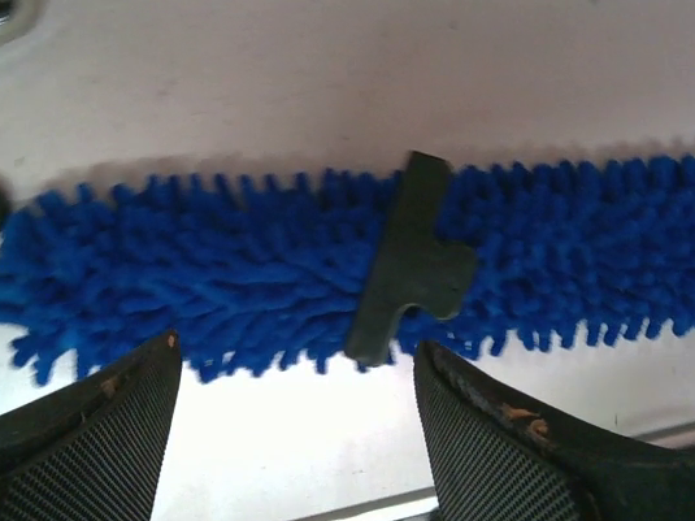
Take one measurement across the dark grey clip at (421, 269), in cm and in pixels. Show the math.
True size ≈ 4.4 cm
Opposite edges: (376, 255), (469, 285)
Size in the image = sqrt((469 - 376)^2 + (285 - 255)^2) = 98 px
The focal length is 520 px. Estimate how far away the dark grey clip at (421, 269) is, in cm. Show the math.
Depth = focal length * true size / size in the image = 520 * 4.4 / 98 = 23.3 cm
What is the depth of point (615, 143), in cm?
27.8
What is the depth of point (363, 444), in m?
0.291
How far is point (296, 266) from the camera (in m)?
0.237
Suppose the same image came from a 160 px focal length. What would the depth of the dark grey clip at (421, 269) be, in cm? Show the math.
Depth = focal length * true size / size in the image = 160 * 4.4 / 98 = 7.2 cm
